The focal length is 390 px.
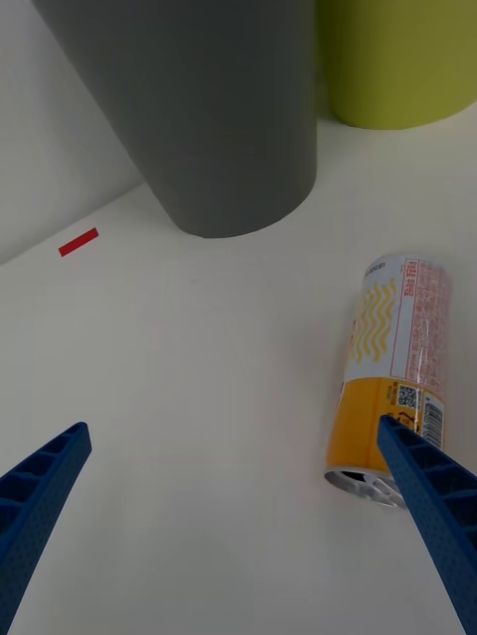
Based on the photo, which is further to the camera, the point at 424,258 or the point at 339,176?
the point at 339,176

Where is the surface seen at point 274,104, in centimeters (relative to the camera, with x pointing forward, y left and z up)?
(27.5, -2.7, 15.2)

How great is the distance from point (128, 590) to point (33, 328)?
0.240 m

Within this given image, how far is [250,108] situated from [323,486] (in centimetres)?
24.6

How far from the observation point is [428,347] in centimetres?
19.2

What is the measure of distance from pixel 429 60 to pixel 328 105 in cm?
13.5

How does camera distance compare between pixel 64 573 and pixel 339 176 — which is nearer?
pixel 64 573

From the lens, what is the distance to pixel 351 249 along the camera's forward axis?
0.308m

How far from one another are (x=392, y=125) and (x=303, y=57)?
15.7 cm

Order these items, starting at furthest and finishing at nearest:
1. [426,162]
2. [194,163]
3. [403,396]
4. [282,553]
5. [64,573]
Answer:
[426,162], [194,163], [64,573], [282,553], [403,396]

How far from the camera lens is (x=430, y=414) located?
0.176m

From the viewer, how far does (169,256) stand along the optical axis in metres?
0.365

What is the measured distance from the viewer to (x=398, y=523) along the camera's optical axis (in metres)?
0.192

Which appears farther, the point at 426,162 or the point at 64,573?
the point at 426,162

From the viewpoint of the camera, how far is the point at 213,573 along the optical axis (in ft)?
0.661

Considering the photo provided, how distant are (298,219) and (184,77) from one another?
15.1 centimetres

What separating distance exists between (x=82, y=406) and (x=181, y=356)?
0.082 m

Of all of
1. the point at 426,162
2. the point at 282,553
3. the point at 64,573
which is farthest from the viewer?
the point at 426,162

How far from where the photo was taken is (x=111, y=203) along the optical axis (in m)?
0.450

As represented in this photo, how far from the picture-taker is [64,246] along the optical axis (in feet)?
1.390

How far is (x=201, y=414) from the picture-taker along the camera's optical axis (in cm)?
25.8

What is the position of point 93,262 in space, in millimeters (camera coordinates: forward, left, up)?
(392, 144, 58)

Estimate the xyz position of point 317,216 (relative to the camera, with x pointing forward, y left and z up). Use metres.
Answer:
(0.343, -0.071, 0.091)
